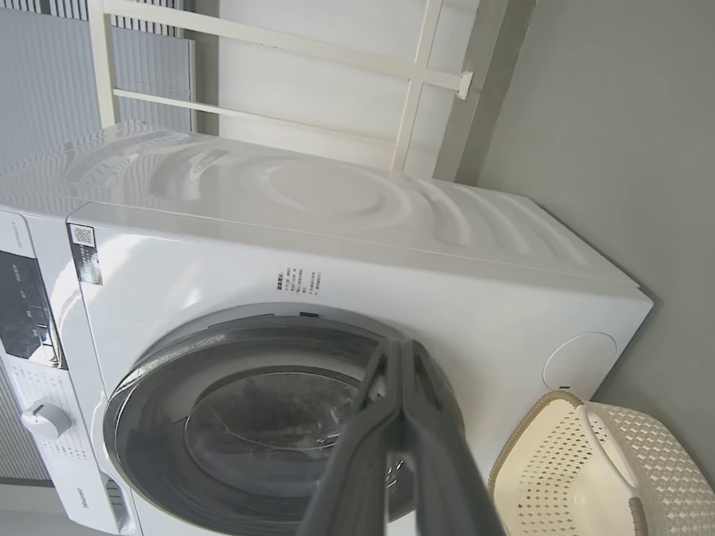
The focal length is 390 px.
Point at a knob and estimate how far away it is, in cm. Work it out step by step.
Pixel: (45, 419)
Opposite edges: (32, 404), (60, 435)
Apparent span = sqrt((60 - 32)**2 + (435 - 404)**2) = 42 px
Actual span ~ 5.1 cm
Distance from the camera = focal length * actual span / apparent span = 390 * 5.1 / 42 = 47.4 cm
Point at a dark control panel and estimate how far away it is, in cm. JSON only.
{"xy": [9, 299], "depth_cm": 40.2}
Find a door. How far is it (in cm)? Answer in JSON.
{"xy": [150, 446], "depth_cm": 48.7}
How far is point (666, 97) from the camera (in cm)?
52.4
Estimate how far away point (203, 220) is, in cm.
41.6
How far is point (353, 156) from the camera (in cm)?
115.1
